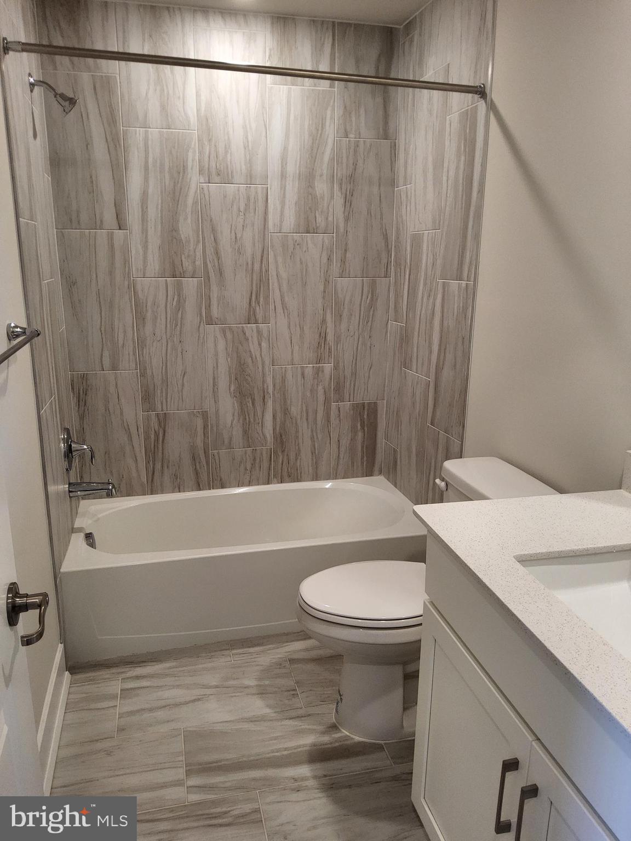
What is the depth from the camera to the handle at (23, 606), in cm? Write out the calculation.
Edge pixels: (11, 582), (28, 646)
Actual size parallel to the image plane ≈ 9.8 cm
Apparent size = √((28 − 11)² + (646 − 582)²) = 66 px
Focal length ≈ 610 px
Depth = focal length × actual size ÷ apparent size = 610 × 9.8 ÷ 66 = 90.6 cm
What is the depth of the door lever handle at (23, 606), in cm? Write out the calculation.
Edge pixels: (10, 582), (33, 645)
Actual size parallel to the image plane ≈ 9.9 cm
Apparent size = √((33 − 10)² + (645 − 582)²) = 67 px
Depth = focal length × actual size ÷ apparent size = 610 × 9.9 ÷ 67 = 90.1 cm
